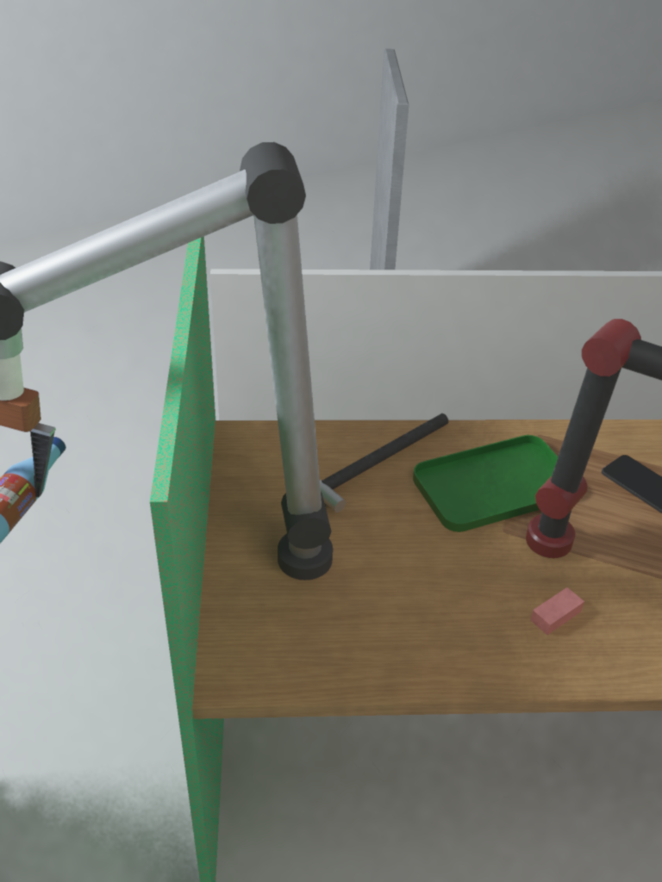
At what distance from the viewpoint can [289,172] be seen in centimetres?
110.0

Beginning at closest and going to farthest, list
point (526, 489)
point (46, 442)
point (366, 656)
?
1. point (46, 442)
2. point (366, 656)
3. point (526, 489)

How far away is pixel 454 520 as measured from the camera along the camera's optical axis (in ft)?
5.49

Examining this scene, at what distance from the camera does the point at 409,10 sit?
3900 mm

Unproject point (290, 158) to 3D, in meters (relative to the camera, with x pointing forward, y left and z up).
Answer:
(1.136, 0.049, 0.336)

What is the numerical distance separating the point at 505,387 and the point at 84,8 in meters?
2.11

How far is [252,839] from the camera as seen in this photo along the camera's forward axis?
189.8 cm

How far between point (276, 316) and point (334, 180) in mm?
3019

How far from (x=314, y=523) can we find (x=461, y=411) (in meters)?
0.89

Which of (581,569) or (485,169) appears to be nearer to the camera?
(581,569)

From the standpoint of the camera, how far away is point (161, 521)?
1.11 m

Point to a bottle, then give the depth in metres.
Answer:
[21,489], 1.352 metres

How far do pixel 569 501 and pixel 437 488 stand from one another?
278 mm

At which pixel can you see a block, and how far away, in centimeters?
(557, 611), 150.0 centimeters

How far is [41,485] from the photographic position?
1360 millimetres

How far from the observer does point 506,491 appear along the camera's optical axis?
1734mm

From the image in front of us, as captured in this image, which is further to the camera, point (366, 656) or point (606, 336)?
point (366, 656)

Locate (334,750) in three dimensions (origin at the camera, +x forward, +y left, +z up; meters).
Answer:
(2.051, -0.008, -0.663)

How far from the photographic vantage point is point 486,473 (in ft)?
5.80
